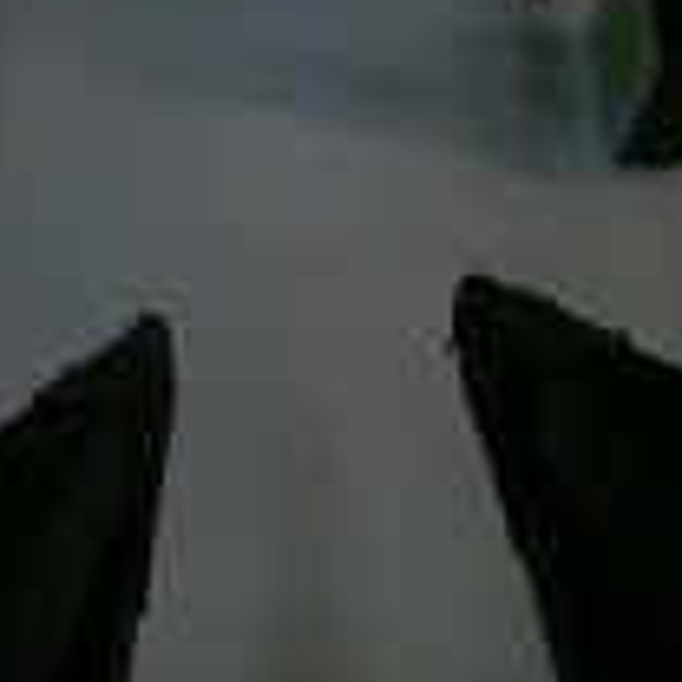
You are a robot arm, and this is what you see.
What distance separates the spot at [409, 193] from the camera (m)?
Around 0.260m.
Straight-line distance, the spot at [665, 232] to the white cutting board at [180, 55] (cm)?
My estimate is 13.2cm.
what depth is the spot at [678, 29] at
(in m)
Estimated at 0.237m.
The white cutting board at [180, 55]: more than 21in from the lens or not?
No
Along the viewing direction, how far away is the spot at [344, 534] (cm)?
I'd estimate 23.1cm.
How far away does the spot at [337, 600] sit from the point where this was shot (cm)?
Depth: 22.6cm.
